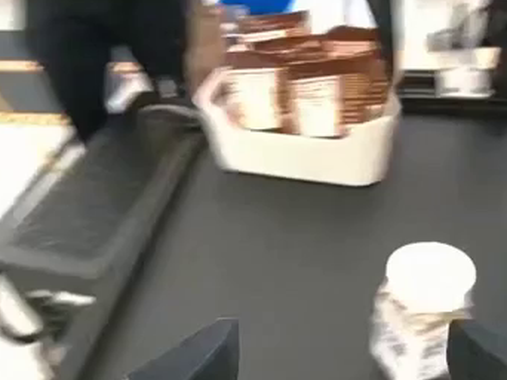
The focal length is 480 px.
Suppose a grasp at the current spot misses the white-lidded jar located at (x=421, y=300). Seen from the camera, which side of the white-lidded jar did the empty grasp land on, right or left? Left
Which vertical line of a 3x3 composition grid lies closer to the white lid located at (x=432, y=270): left or right? Right
From the camera's perspective, if the gripper moves sideways to knock the white lid aside, is the gripper side farthest from the white lid its right or left? Left
With pixel columns counted from the left edge, is the white-lidded jar's column minus the centre column negative or positive? Positive
